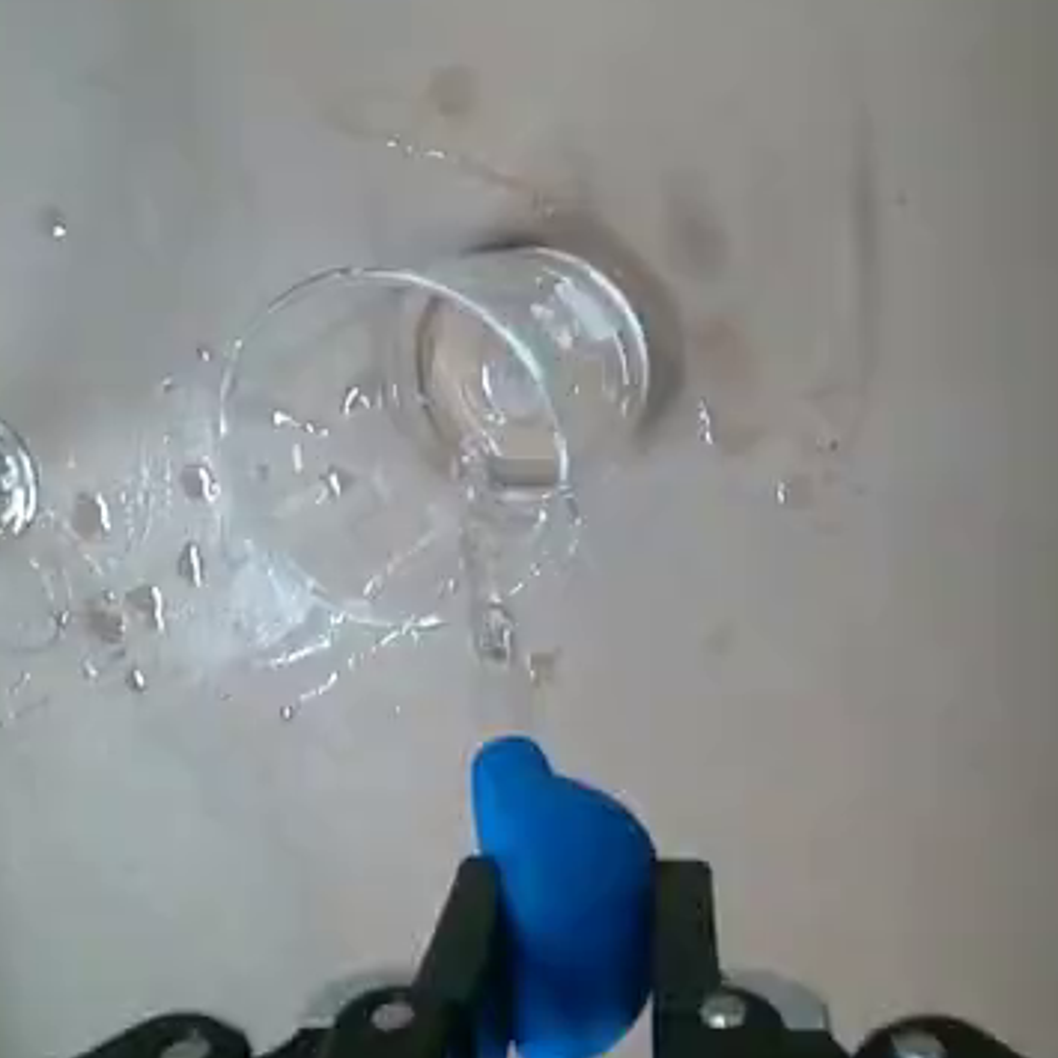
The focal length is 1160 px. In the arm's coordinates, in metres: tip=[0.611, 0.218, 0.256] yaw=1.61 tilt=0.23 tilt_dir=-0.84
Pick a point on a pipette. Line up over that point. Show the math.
Pipette: pixel (567, 922)
Where the gripper would land: (590, 912)
Gap right in the image ≈ 0.002 m
Gap up in the image ≈ 0.010 m
Image right, in the arm's axes = (cos(yaw), sin(yaw)) = (cos(1.61), sin(1.61)) = (-0.039, 0.999)
Image up, in the arm's axes = (-sin(yaw), cos(yaw)) = (-0.999, -0.039)
Move = gap right × image right + gap up × image up = 0.002 × (-0.039, 0.999) + 0.010 × (-0.999, -0.039) = (-0.010, 0.002) m
Goal = tip + move = (0.611, 0.218) + (-0.010, 0.002) = (0.601, 0.220) m
Distance to move = √((-0.010)² + 0.002²) = 0.010 m
Already lined up (within 0.02 m)? 0.010 < 0.02, so yes
